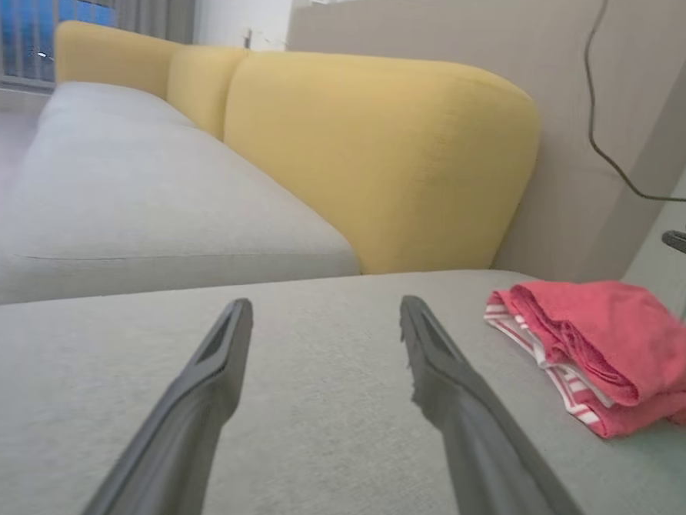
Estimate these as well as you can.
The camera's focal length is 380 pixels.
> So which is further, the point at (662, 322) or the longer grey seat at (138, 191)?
The more distant is the longer grey seat at (138, 191).
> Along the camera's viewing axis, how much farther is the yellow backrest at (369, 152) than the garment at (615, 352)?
Estimated 38.9 centimeters.
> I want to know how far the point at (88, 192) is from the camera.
I'd estimate 55.4 centimeters.
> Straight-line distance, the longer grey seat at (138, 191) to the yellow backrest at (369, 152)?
Roughly 41.6 centimeters in a straight line.
